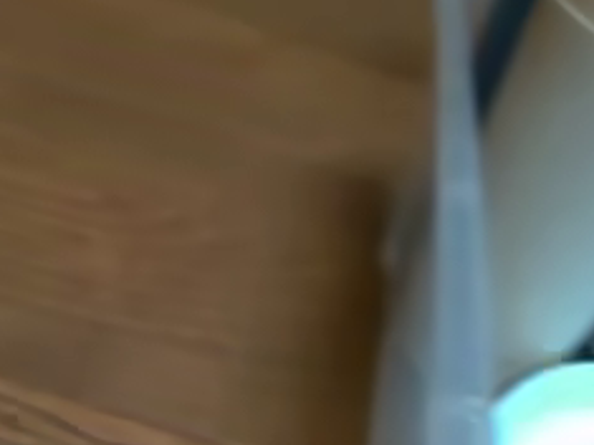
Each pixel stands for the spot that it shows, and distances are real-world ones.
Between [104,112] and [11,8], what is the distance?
4.75 inches

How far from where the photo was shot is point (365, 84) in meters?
0.580

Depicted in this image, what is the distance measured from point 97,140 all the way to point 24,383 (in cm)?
16.3

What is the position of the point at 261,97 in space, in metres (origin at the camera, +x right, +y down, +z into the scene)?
(-0.021, -0.080, 0.523)

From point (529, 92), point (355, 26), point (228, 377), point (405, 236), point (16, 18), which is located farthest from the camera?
point (355, 26)

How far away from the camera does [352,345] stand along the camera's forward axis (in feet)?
1.199

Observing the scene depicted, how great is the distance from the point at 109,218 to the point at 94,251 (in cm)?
2.6

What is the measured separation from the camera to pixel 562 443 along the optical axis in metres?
0.316

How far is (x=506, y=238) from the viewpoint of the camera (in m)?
0.300

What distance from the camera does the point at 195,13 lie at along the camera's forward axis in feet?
1.943

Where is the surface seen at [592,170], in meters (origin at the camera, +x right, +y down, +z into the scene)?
(0.101, -0.017, 0.270)

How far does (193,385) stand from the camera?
0.324 m

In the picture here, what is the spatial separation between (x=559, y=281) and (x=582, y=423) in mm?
63

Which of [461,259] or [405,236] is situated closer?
[461,259]

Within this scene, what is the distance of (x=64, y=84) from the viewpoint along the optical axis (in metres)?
0.467

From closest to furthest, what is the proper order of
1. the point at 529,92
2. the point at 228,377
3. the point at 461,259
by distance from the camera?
the point at 461,259 < the point at 529,92 < the point at 228,377

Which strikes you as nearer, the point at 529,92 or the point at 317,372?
the point at 529,92

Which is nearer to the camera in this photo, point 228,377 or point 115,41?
point 228,377

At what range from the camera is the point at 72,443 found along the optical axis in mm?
290

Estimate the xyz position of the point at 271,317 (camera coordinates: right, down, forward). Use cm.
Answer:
(-1.0, 4.0, 36.5)

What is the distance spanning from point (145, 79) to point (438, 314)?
0.348 m

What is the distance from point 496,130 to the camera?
29.8 centimetres

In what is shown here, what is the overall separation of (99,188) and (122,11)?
20.5 cm
